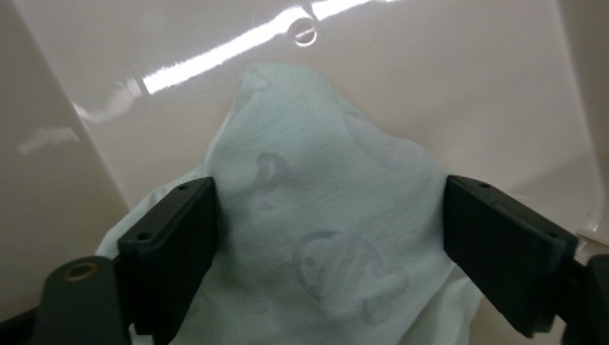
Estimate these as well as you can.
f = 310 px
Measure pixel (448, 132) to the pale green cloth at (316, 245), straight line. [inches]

around 3 inches

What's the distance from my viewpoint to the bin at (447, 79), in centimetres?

around 11 centimetres

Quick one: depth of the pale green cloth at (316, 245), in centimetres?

around 9 centimetres

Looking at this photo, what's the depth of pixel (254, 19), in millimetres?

around 106 millimetres

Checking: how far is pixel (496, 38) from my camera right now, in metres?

around 0.11 metres

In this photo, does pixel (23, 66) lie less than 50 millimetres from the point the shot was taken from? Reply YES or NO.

NO

